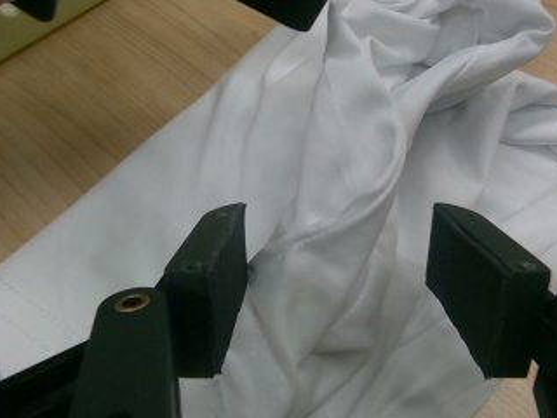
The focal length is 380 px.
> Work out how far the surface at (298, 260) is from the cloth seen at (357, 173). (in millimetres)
26
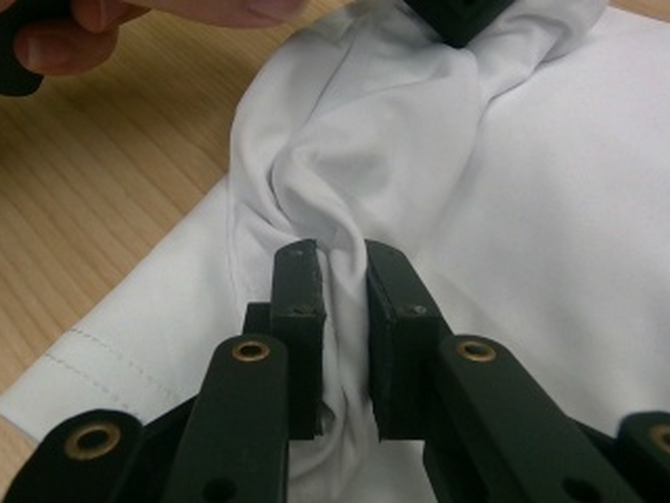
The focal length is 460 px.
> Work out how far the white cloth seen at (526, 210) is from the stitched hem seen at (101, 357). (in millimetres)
103
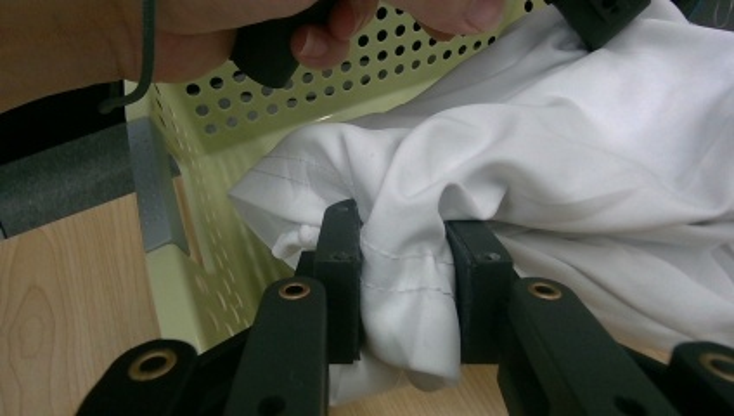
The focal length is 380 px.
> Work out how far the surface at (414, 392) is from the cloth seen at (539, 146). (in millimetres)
130
